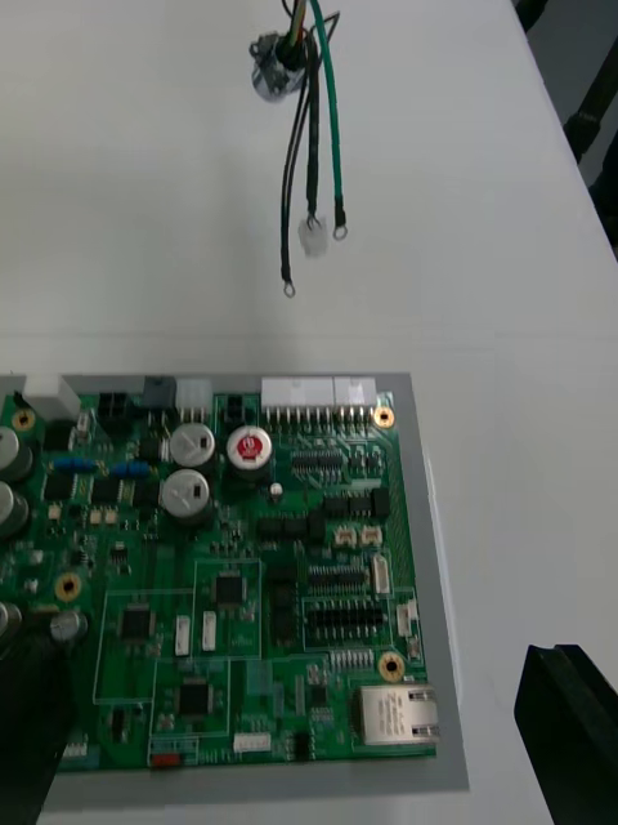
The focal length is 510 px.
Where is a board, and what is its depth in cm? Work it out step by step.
Location: (299, 602)
Opposite edges: (209, 410), (223, 763)
Size in the image = sqrt((223 - 209)**2 + (763 - 410)**2) = 353 px
True size ~ 13.0 cm
Depth = focal length * true size / size in the image = 510 * 13.0 / 353 = 18.8 cm
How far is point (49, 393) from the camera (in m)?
0.201
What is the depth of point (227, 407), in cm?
21.7
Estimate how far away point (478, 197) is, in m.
0.509
